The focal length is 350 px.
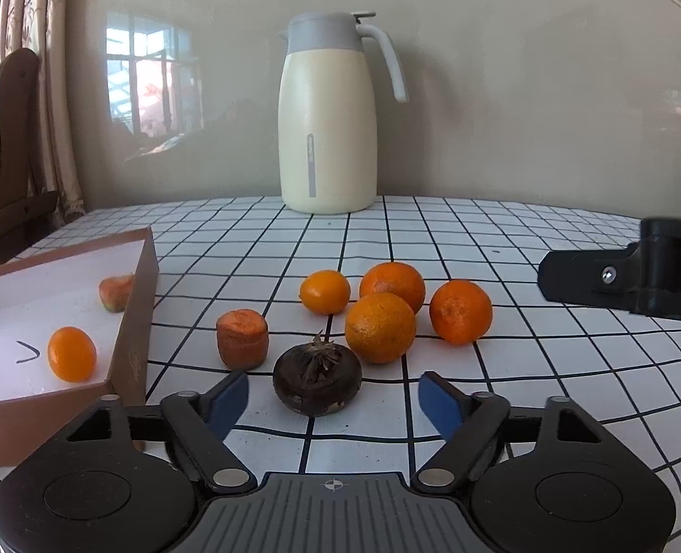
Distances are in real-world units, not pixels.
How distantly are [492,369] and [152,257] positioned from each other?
27.6cm

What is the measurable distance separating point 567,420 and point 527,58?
593 mm

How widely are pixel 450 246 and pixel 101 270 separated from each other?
1.129 feet

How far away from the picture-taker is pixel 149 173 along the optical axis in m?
0.572

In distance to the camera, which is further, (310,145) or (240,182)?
(240,182)

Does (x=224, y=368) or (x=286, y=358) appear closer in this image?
(x=286, y=358)

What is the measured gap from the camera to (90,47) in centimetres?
45.4

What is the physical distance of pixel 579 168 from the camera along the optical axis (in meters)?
0.499

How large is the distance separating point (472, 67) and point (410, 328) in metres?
0.486

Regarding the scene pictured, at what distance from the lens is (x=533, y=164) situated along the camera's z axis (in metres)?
0.510

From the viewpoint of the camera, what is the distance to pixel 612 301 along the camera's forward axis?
0.082 metres

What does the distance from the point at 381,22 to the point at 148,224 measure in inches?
18.49

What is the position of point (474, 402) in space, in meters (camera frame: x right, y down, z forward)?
(0.040, 0.037, 0.094)

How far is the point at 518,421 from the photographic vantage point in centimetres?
7.9

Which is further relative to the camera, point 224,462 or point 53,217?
point 53,217

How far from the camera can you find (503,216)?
0.441 meters

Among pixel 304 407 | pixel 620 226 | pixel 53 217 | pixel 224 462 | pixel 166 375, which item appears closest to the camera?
pixel 224 462

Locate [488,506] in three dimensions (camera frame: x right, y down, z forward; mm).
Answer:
(27, 41, 48)

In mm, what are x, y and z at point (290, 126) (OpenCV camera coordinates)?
(-62, -187, 405)

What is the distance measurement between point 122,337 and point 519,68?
623mm

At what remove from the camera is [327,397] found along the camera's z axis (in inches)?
5.91

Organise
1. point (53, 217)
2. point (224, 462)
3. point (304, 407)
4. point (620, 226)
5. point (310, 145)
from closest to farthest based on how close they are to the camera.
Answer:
point (224, 462)
point (304, 407)
point (310, 145)
point (620, 226)
point (53, 217)

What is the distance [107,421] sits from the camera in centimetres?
7.5
